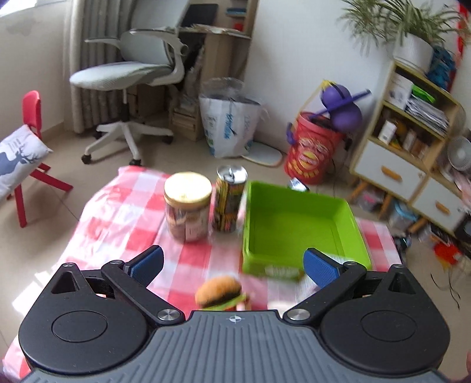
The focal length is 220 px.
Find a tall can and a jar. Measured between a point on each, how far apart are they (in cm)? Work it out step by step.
Tall can: pixel (231, 181), depth: about 36.7 cm
Jar: pixel (187, 192), depth: about 35.9 cm
Difference across the image: about 7.5 cm
Depth difference = 36.7 - 35.9 = 0.8 cm
Distance = sqrt(difference across the image^2 + depth difference^2) = sqrt(7.5^2 + 0.8^2) = 7.5 cm
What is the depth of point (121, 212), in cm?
43.5
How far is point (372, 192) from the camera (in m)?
1.034
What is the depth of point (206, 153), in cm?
126.8
